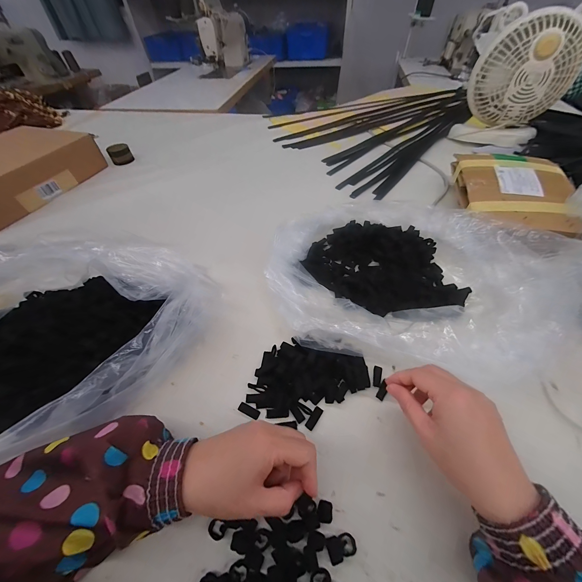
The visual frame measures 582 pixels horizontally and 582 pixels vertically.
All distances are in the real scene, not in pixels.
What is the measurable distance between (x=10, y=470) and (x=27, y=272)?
240 mm

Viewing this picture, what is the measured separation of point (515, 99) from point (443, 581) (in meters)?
0.919

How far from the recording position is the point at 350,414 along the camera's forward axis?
29.4 cm

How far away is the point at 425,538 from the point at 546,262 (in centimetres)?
36.9

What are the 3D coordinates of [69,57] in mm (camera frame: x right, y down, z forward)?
(-1510, -1589, 1712)

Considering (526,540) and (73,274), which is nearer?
(526,540)

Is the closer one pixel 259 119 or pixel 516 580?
pixel 516 580

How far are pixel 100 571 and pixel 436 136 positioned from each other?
1.100 m

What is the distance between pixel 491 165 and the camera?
0.509 m

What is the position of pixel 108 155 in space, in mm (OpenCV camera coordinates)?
(-529, -394, 730)

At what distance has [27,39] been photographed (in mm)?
1527

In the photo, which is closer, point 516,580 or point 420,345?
point 516,580

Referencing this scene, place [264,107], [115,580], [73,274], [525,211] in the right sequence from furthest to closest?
[264,107] > [525,211] > [73,274] > [115,580]

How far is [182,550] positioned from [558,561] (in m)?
0.274

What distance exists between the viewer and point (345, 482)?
0.255 meters

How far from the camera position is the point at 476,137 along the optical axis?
0.703 meters

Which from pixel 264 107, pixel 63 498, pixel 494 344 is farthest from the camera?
pixel 264 107

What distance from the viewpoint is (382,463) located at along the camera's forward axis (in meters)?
0.264

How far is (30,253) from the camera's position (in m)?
0.308

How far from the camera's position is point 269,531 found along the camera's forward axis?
0.747 ft

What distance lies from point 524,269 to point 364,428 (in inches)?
12.77

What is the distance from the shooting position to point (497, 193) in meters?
0.469

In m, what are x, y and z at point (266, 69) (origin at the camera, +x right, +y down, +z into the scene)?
(-0.150, -1.354, 1.534)
